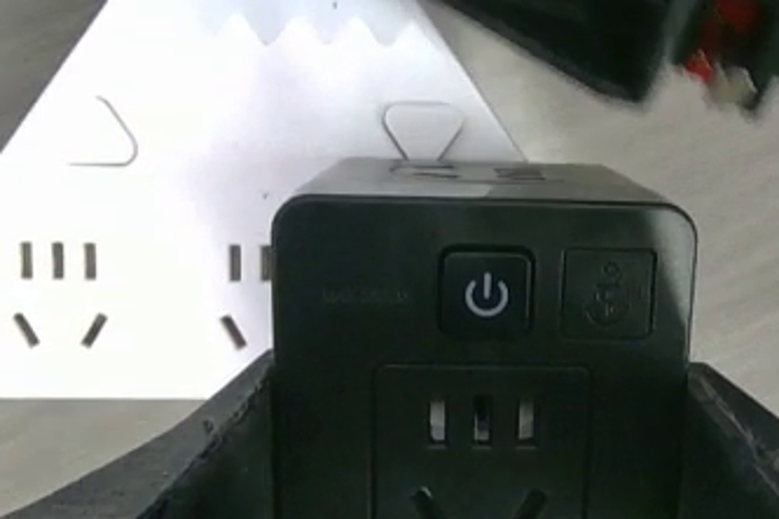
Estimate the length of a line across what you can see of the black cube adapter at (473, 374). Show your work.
Actual size ≈ 5.7 cm
Edge pixels: (274, 374), (684, 374)
Size in the image = 684 - 274 = 410 px
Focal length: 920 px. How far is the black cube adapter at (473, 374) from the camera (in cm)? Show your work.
Depth = focal length × actual size / size in the image = 920 × 5.7 / 410 = 12.8 cm
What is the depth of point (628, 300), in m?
0.13
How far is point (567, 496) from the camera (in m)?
0.13
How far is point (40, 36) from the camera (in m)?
0.21
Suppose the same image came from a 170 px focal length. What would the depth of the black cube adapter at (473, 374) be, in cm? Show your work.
Depth = focal length × actual size / size in the image = 170 × 5.7 / 410 = 2.4 cm
